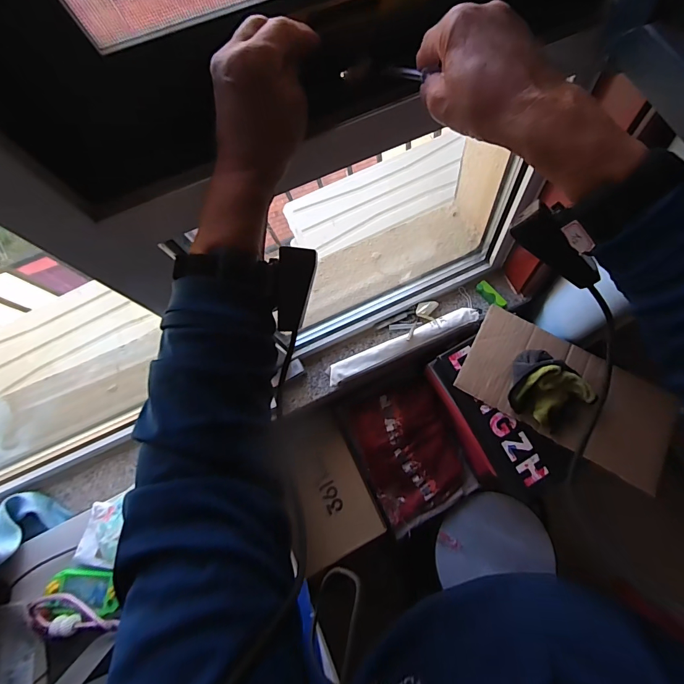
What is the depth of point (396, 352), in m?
0.82
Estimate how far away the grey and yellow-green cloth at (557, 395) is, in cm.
68.9
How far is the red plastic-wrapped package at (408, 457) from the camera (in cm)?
92.3
